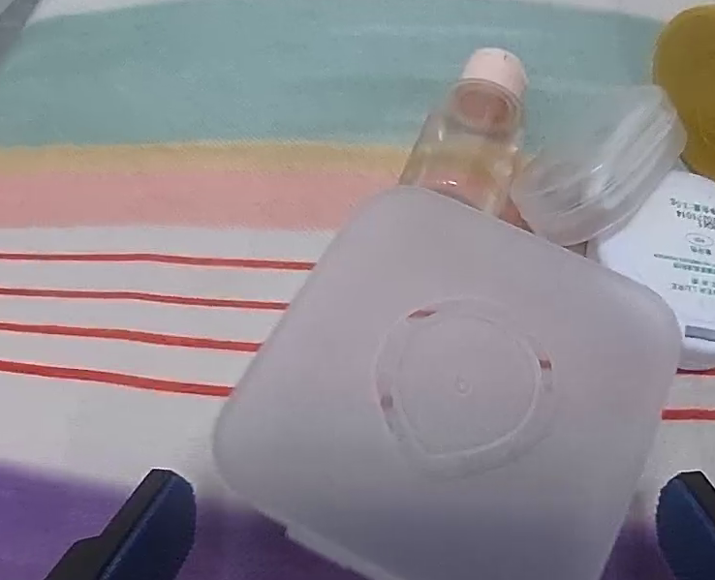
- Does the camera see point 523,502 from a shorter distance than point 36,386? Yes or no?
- Yes
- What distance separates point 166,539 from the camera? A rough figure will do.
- Point 166,539 sits about 101 mm away.
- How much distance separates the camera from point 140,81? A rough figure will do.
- 202 mm, roughly.
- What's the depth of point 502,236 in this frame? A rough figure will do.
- It's about 128 mm away.
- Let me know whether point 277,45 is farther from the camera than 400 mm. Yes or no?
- No
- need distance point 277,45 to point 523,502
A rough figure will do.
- It's about 175 mm.
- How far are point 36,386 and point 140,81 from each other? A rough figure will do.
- I get 117 mm.
